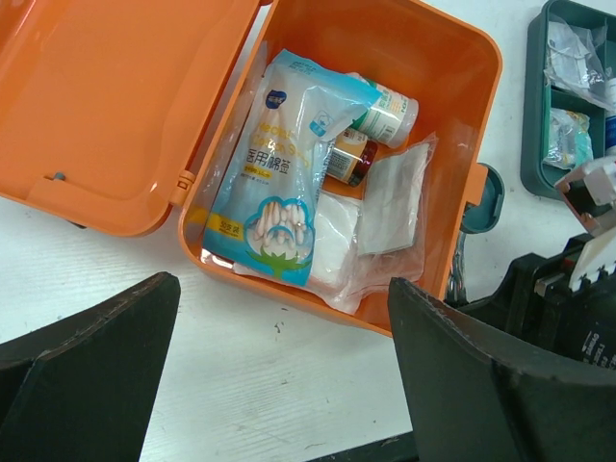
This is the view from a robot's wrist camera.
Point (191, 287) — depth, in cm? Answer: That's 33.3 centimetres.
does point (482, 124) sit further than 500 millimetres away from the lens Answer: No
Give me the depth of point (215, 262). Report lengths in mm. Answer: 335 millimetres, roughly.
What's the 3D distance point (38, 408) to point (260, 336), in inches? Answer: 10.8 inches or so.
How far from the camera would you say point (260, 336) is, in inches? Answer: Maybe 13.3 inches.
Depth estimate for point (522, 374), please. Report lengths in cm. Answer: Looks like 6.4 centimetres.
